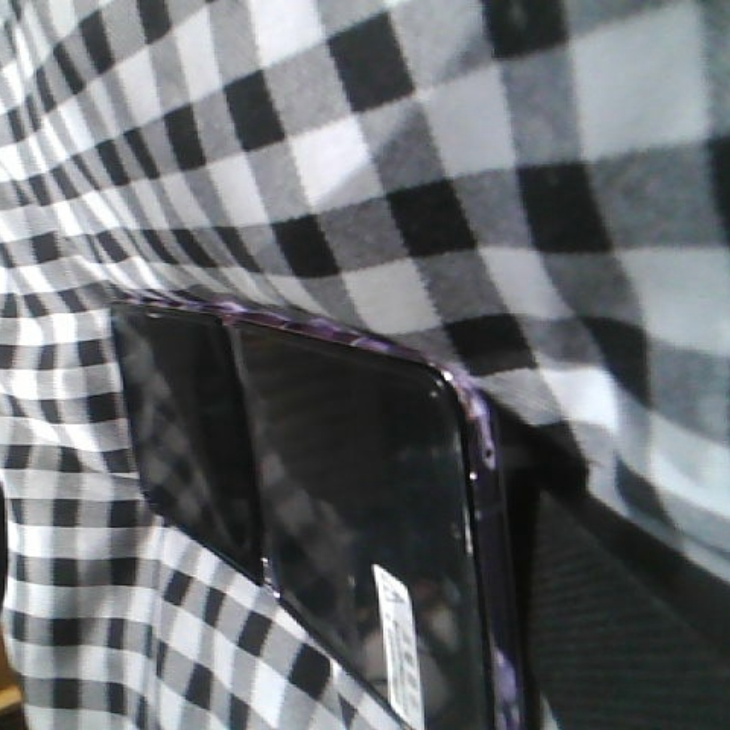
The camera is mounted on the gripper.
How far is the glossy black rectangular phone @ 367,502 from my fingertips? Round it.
0.02m
